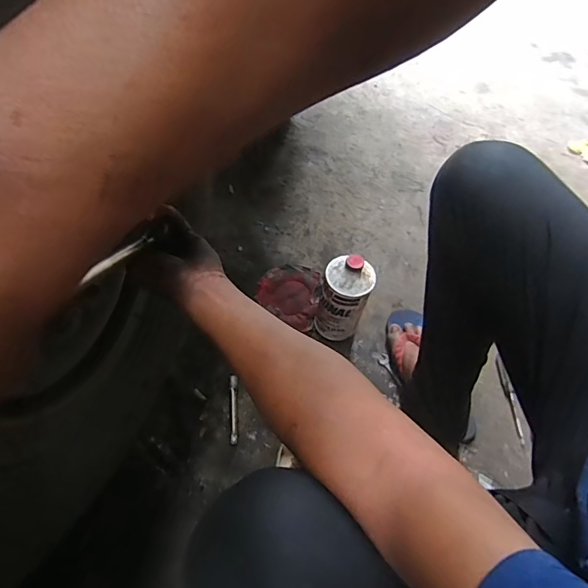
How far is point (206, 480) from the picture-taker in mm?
704

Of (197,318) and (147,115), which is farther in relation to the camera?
(197,318)

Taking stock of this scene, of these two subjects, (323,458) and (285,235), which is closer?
(323,458)

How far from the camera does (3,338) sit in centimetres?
11.5

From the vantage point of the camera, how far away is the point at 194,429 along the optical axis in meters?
0.746

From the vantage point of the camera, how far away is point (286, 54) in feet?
0.387

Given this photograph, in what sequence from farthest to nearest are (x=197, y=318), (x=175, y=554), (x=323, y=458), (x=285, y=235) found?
(x=285, y=235)
(x=175, y=554)
(x=197, y=318)
(x=323, y=458)

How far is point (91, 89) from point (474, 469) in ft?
2.665

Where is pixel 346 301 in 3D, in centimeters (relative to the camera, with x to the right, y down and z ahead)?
(8.8, 1.5, 73.9)

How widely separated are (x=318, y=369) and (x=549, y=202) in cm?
34.0

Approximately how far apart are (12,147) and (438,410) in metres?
0.713

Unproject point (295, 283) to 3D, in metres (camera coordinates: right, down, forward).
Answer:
(0.001, -0.022, 0.924)

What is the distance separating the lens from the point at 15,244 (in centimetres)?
10.3

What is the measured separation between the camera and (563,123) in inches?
52.48

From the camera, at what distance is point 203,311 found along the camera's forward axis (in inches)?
16.05

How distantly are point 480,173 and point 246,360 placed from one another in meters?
0.346

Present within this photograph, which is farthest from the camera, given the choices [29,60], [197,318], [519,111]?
[519,111]

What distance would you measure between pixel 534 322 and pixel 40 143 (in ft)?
1.658

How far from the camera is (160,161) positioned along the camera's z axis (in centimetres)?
11.4

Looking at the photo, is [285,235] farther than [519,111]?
No

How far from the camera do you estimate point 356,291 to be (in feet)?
2.371

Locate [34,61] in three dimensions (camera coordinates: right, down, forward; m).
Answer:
(-0.060, -0.053, 0.096)

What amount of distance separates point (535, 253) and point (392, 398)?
407 mm
